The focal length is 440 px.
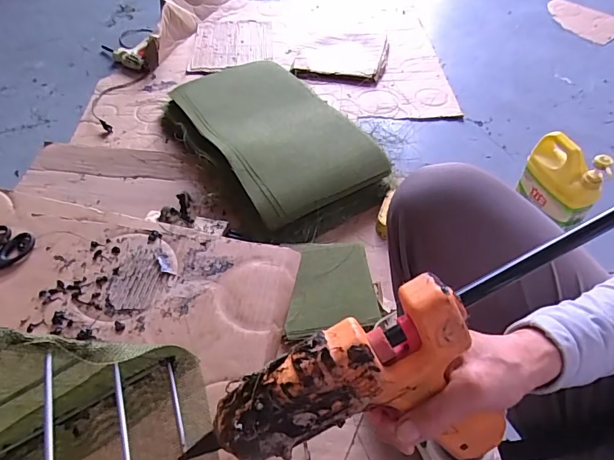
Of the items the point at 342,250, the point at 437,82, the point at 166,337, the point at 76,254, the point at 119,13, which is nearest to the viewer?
the point at 166,337

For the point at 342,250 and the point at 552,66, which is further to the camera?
the point at 552,66

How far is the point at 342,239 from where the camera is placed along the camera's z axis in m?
0.965

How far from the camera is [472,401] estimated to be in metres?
0.259

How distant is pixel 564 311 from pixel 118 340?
1.346 feet

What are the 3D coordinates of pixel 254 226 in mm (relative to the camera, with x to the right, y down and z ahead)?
(-116, -9, 970)

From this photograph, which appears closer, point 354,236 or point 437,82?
point 354,236

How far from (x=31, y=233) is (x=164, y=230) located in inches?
6.21

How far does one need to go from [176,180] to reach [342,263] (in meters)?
0.489

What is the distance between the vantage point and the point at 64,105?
51.38 inches

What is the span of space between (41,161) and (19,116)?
0.276 m

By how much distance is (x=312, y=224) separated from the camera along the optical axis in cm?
94.9

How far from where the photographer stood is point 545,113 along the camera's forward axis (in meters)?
1.220

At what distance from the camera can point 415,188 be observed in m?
0.433

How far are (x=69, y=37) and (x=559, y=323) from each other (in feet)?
5.735

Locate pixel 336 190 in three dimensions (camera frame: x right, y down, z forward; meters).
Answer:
(0.064, -0.087, 0.959)

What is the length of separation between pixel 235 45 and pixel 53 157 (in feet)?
2.302

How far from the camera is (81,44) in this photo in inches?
59.41

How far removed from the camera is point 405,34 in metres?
1.524

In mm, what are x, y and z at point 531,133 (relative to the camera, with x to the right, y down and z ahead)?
(602, -260, 1173)

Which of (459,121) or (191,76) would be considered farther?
(191,76)

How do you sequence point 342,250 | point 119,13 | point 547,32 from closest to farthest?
point 342,250
point 547,32
point 119,13

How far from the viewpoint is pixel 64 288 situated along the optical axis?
49.0 centimetres
